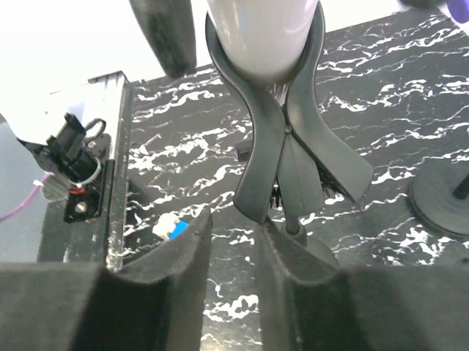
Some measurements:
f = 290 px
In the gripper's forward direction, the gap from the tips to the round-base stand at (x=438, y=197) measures 15.0cm.
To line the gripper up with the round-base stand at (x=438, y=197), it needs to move 27.8cm right.
